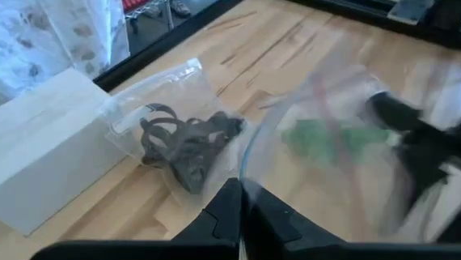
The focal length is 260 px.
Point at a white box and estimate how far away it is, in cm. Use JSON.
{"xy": [32, 152], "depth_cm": 24.4}
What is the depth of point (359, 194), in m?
0.291
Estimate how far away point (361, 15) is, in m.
0.497
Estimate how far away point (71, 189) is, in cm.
29.0
